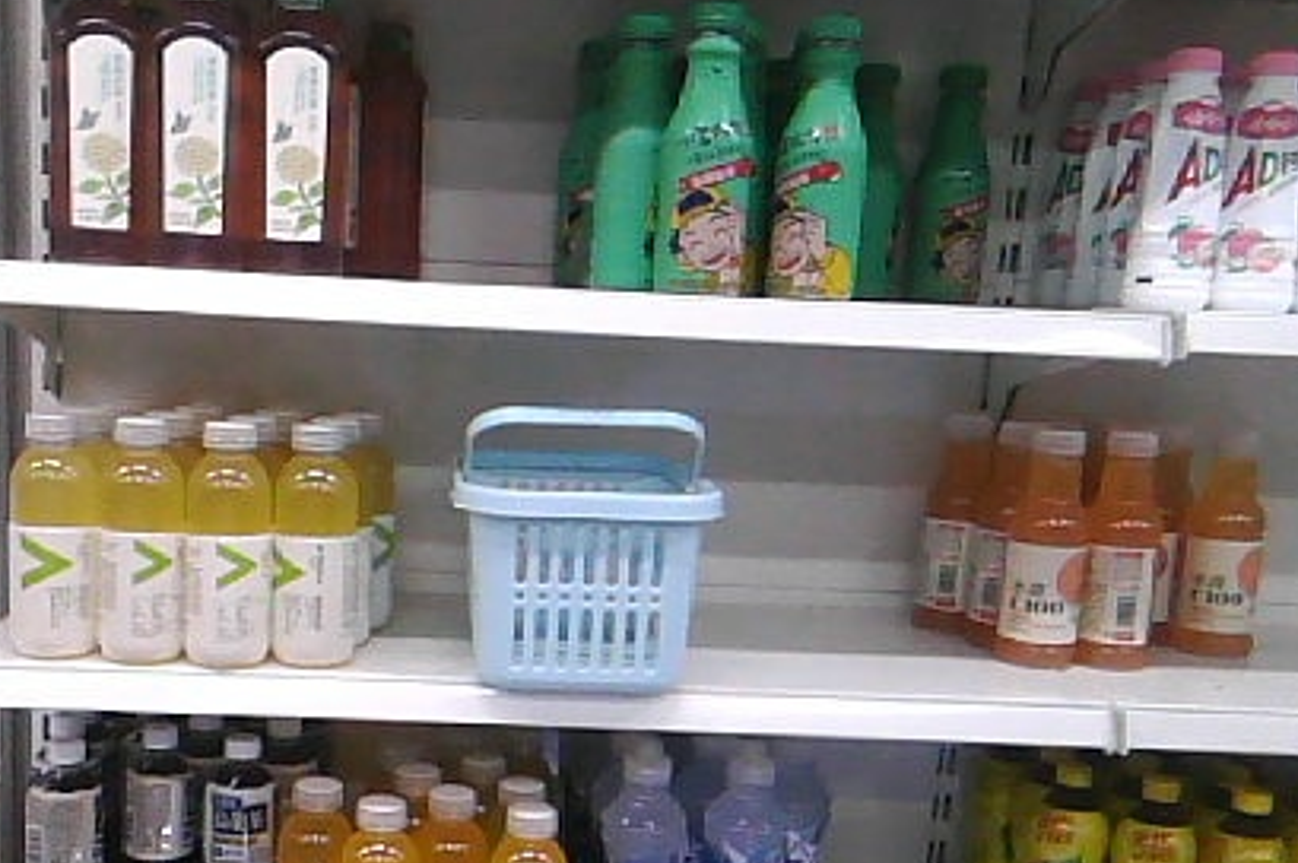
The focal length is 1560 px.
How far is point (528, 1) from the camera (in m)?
1.380
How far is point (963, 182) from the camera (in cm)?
135.8
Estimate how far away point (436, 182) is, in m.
1.413
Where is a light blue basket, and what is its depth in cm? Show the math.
Location: (585, 547)
Endpoints: (468, 550), (699, 550)
Apparent size = 699 - 468 = 231 px
Actual size ≈ 16.5 cm
Depth = focal length · actual size / apparent size = 1560 · 16.5 / 231 = 111.4 cm
